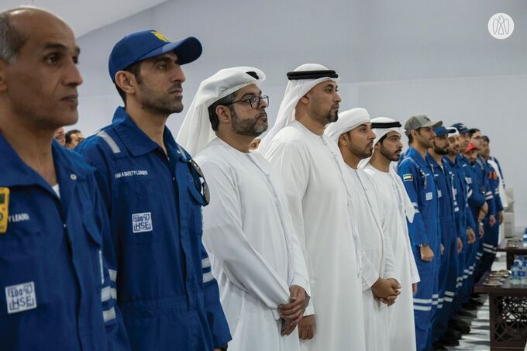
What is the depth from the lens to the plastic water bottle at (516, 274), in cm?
653.1
